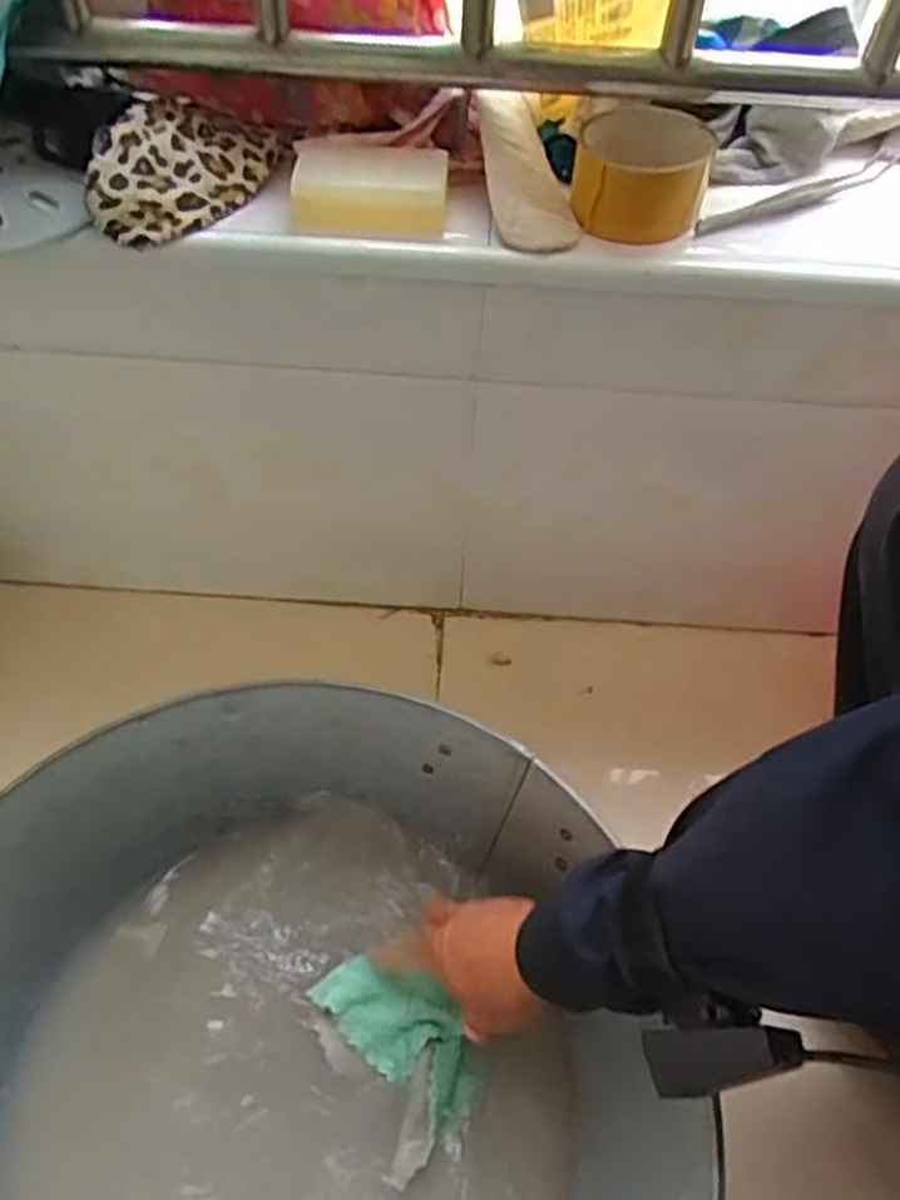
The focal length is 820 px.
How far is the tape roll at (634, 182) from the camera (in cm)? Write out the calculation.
Endpoints: (572, 171), (710, 171)
Actual size ≈ 9.0 cm
Size in the image = 710 - 572 = 138 px
Distance = focal length × actual size / size in the image = 820 × 9.0 / 138 = 53.5 cm
